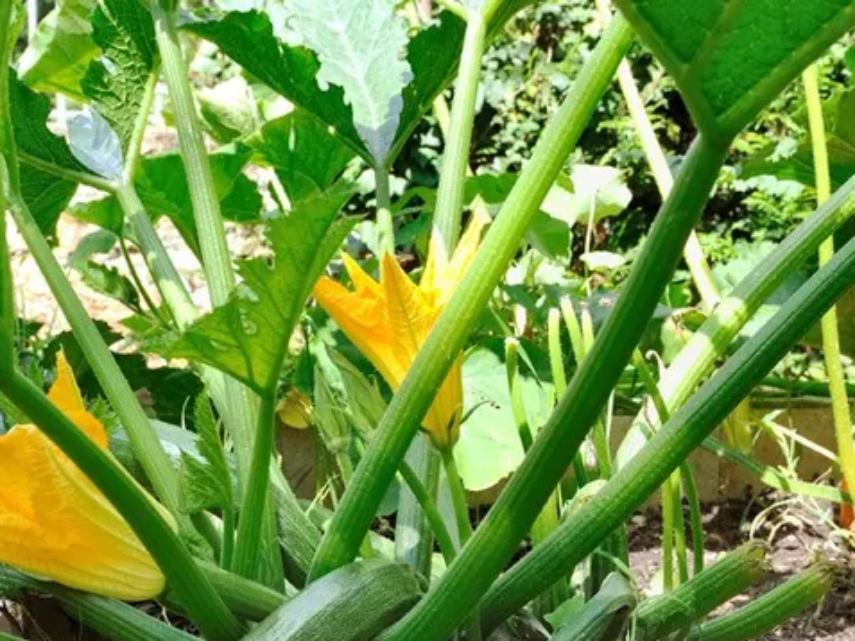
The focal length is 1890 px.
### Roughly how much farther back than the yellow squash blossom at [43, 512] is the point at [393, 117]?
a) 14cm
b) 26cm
b

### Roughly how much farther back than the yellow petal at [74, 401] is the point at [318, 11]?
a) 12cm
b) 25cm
b

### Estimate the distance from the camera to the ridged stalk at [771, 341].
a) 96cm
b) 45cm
a

